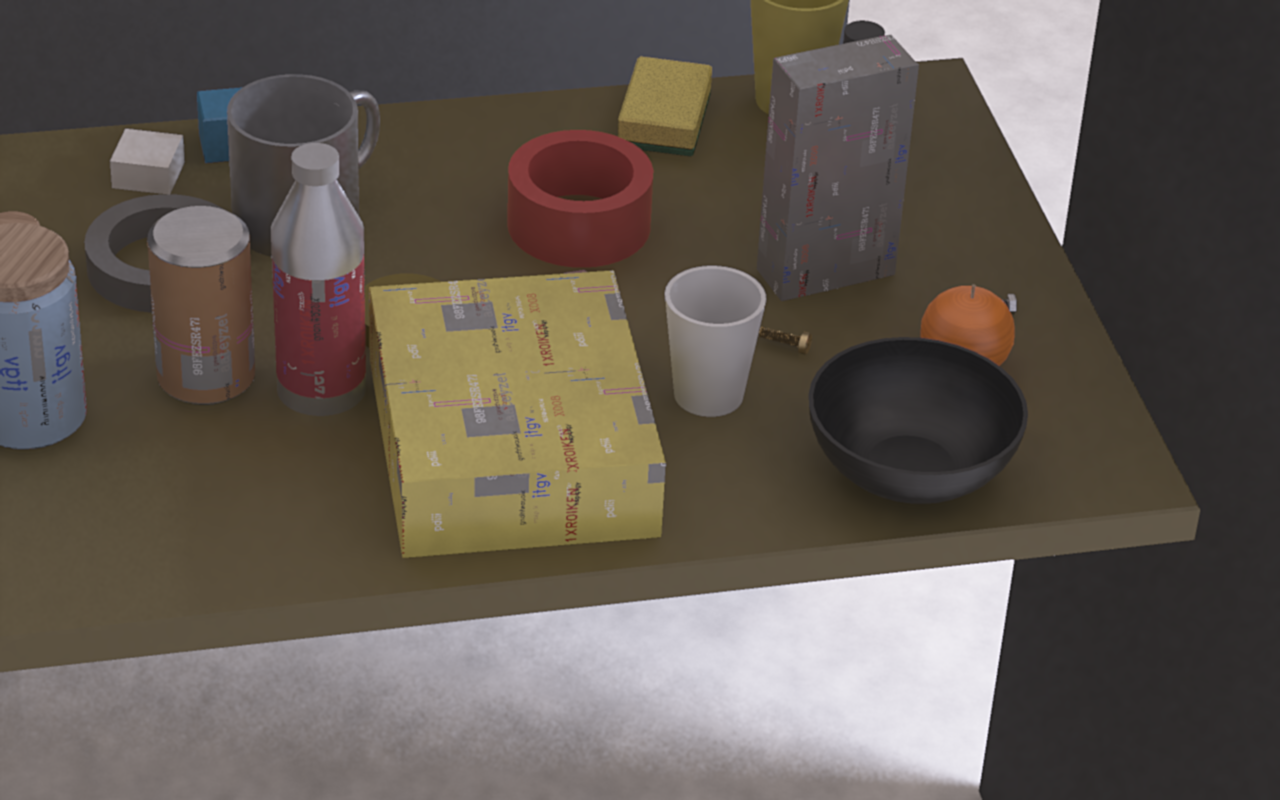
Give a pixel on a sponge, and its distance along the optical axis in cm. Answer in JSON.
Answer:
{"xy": [665, 105], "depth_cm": 239.0}

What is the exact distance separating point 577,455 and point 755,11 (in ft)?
1.680

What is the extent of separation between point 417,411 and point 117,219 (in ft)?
1.122

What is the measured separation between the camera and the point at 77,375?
2.078 metres

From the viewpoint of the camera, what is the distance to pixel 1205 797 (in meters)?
2.457

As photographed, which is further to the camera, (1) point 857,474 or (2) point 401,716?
(2) point 401,716

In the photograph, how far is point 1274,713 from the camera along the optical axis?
2.299m

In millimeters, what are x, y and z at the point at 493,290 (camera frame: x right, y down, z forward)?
(-98, -74, 2139)

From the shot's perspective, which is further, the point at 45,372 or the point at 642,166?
the point at 642,166

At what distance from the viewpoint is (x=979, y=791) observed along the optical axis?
3.070 metres

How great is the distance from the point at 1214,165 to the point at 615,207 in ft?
1.443

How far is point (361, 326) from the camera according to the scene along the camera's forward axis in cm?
210.7

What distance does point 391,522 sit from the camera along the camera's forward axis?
2.048 m

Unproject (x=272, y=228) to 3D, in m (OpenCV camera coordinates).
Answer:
(-0.238, -0.111, 2.064)

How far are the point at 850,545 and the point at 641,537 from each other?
135 millimetres

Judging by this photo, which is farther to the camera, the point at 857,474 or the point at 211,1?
the point at 211,1

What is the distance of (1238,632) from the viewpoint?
2.354 m

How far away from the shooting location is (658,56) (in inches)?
112.72

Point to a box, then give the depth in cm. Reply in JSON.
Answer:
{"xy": [513, 414], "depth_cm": 203.7}
